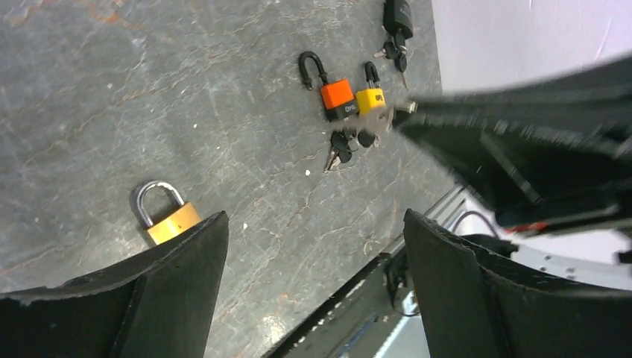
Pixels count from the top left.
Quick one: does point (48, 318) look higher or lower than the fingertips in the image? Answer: lower
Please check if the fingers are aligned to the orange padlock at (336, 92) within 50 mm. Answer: no
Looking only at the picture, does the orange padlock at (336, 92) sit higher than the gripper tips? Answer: yes
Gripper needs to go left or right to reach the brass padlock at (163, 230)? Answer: left
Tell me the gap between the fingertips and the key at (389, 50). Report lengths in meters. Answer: 0.427 m
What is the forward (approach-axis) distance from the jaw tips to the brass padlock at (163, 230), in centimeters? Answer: 3.5 cm
